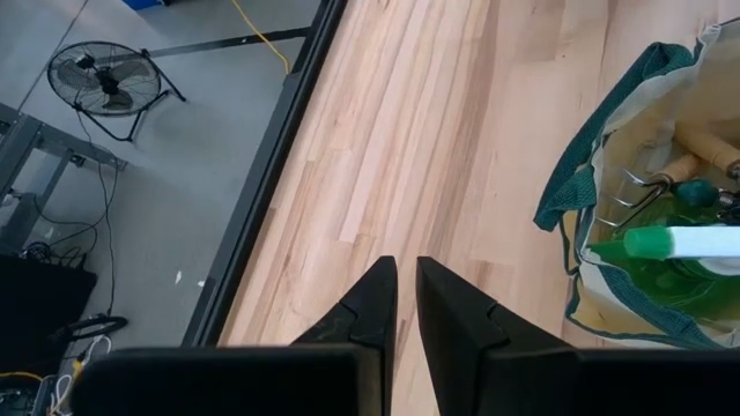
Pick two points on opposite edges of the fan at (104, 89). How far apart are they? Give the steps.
Real size ≈ 48.7 cm
Endpoints: (78, 110), (148, 55)
Size in pixels = √((148 - 78)² + (110 - 55)²) = 89 px
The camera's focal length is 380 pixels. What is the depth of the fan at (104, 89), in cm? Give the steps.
Distance from the camera = focal length × real size / size in pixels = 380 × 48.7 / 89 = 207.9 cm
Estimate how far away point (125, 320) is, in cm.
173.7
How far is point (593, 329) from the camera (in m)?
0.232
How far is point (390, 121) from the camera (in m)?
0.497
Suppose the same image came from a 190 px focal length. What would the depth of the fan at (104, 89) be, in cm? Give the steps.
Distance from the camera = focal length × real size / size in pixels = 190 × 48.7 / 89 = 104.0 cm
